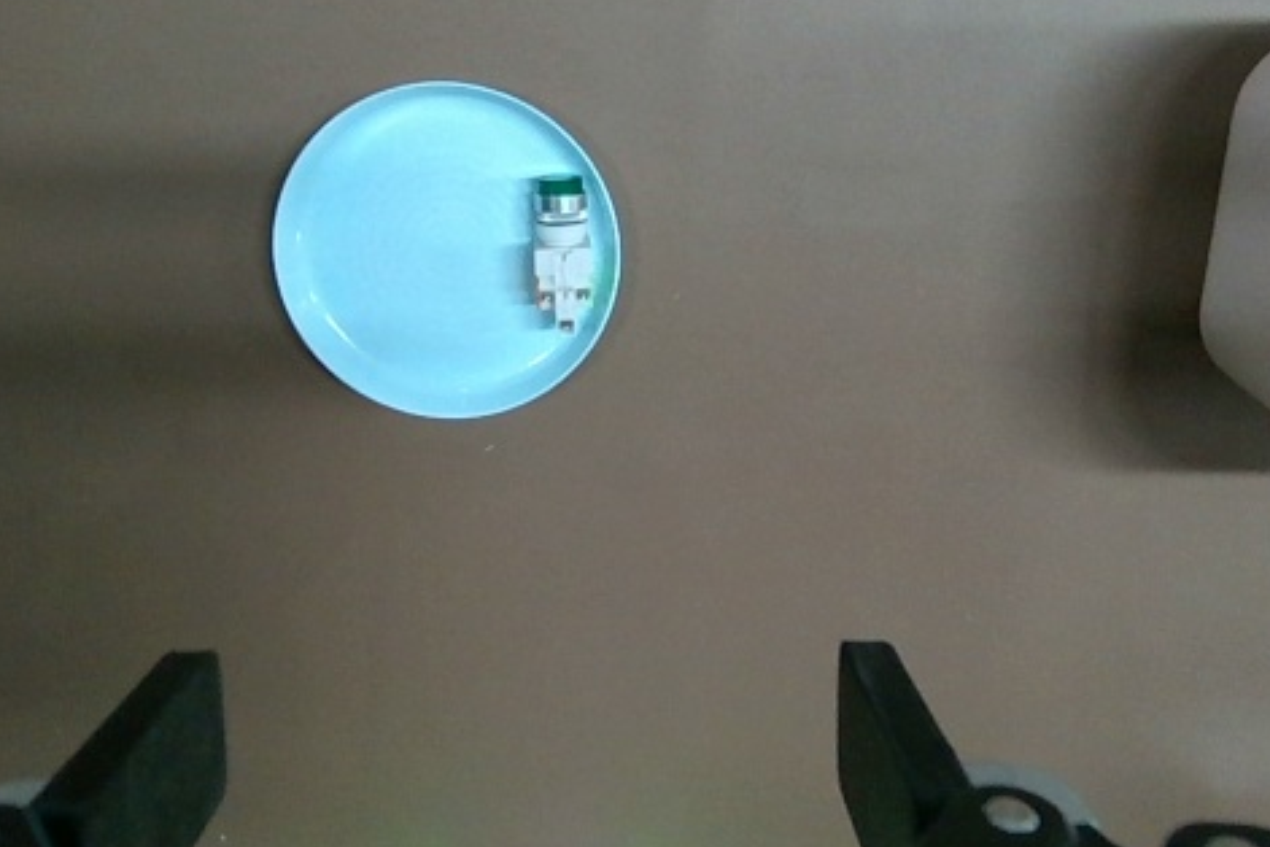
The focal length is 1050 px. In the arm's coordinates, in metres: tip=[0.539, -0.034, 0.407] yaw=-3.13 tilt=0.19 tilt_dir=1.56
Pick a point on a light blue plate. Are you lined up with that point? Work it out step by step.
Light blue plate: at (405, 209)
Spot straight below the gripper: (583, 187)
Gap right in the picture ≈ -0.096 m
Gap up in the picture ≈ -0.012 m
Picture right, in the arm's axes = (cos(yaw), sin(yaw)) = (cos(-3.13), sin(-3.13)) = (-1.000, -0.012)
Picture up, in the arm's axes = (-sin(yaw), cos(yaw)) = (0.012, -1.000)
Move = gap right × picture right + gap up × picture up = -0.096 × (-1.000, -0.012) + (-0.012) × (0.012, -1.000) = (0.096, 0.013) m
Target = tip + move = (0.539, -0.034) + (0.096, 0.013) = (0.635, -0.021) m
Distance to move = √(0.096² + 0.013²) = 0.097 m
Lined up (within 0.02 m)? 0.097 ≥ 0.02, so no
